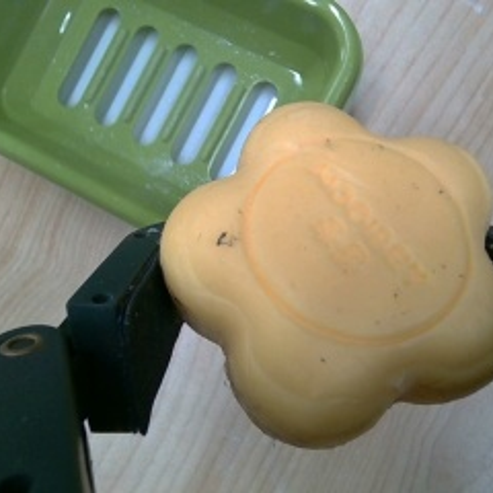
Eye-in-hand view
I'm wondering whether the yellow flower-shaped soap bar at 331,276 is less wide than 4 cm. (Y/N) N
